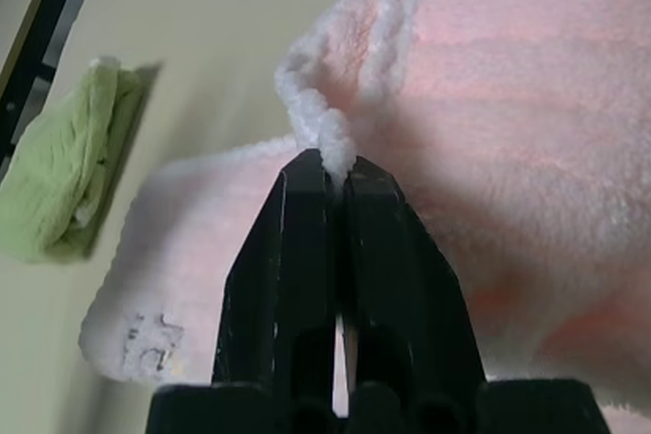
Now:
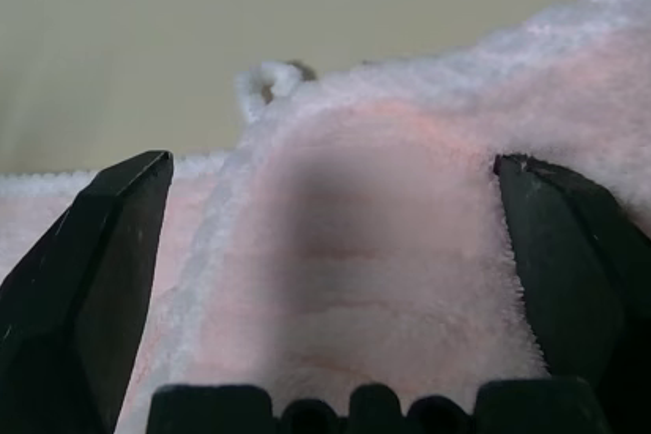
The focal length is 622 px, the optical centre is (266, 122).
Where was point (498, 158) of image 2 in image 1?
hidden
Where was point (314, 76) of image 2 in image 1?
hidden
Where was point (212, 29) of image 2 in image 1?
hidden
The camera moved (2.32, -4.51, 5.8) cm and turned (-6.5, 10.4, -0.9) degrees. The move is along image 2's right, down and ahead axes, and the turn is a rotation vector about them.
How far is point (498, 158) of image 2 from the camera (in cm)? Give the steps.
Same point in image 1: hidden, so can't triangulate
Estimated depth: about 12.4 cm
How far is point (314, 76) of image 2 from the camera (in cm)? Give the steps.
Same point in image 1: hidden, so can't triangulate
Estimated depth: about 18.5 cm
